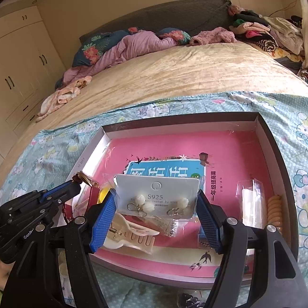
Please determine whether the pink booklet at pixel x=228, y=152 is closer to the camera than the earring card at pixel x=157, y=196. no
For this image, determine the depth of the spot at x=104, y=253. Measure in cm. It's roughly 14.3 cm from the lens.
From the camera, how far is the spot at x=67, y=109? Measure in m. Maybe 0.655 m.
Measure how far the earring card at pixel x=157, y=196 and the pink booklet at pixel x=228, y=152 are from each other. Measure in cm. Looks like 14.7 cm.
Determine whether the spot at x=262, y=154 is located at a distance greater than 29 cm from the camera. no
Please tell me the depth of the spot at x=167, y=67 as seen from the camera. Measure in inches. 23.0 in, roughly.
